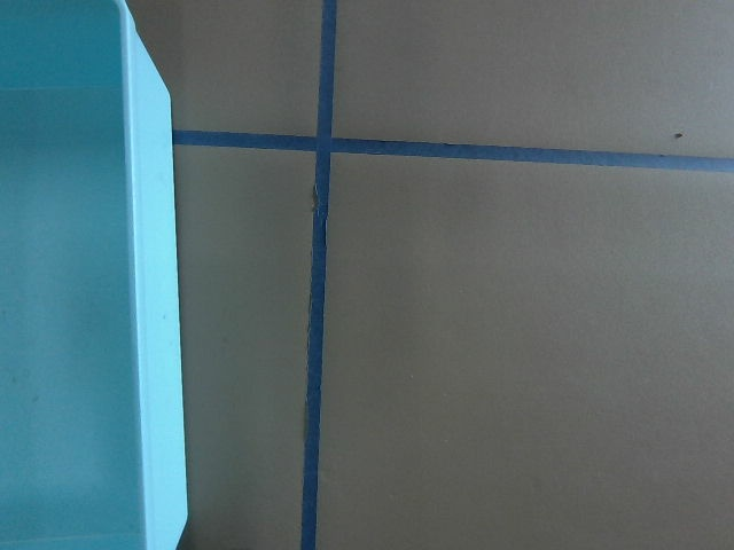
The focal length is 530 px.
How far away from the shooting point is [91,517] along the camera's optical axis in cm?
35.5

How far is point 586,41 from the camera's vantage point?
389 mm

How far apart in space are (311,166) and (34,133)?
0.19 metres

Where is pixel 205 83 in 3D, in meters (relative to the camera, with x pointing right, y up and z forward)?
(-0.113, 0.132, 0.368)

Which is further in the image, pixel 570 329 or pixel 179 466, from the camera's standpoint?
pixel 570 329

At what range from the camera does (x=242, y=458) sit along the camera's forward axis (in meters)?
0.37

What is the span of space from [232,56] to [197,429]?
259 millimetres

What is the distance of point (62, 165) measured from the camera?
14.09 inches

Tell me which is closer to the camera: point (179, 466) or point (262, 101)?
point (179, 466)

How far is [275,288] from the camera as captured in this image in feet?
1.21

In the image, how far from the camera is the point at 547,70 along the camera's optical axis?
387 millimetres

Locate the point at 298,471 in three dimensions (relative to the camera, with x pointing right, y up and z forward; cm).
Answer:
(-4.8, -13.8, 36.8)

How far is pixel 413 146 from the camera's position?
37.9 centimetres

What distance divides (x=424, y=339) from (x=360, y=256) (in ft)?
0.25

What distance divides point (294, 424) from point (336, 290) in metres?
0.10

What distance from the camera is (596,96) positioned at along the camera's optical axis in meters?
0.39

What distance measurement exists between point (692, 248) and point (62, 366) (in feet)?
1.49

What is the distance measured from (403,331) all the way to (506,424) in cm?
10.0

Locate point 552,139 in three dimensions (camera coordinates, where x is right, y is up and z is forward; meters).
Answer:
(0.134, 0.098, 0.386)

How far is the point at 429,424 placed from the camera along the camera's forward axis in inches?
14.79
